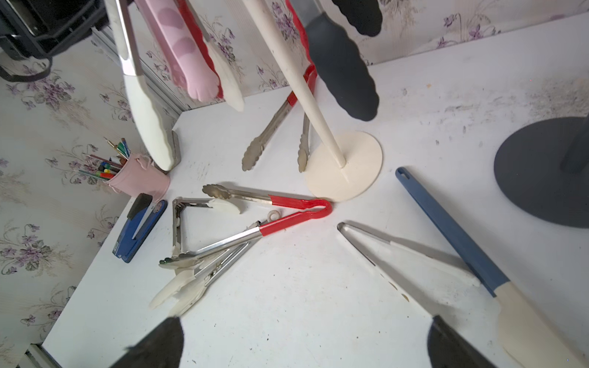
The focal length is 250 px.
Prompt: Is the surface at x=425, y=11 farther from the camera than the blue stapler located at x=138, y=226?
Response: No.

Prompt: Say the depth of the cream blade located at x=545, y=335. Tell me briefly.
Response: Roughly 192 mm from the viewpoint.

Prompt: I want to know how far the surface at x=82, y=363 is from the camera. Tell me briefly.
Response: 489 mm from the camera.

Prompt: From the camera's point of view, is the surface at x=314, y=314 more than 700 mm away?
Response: No.

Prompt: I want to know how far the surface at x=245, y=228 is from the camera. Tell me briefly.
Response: Depth: 429 mm.

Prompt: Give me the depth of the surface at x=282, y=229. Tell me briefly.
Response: Estimated at 427 mm.

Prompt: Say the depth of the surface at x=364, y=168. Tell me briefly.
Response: The depth is 407 mm.

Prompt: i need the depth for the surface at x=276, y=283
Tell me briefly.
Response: 378 mm.

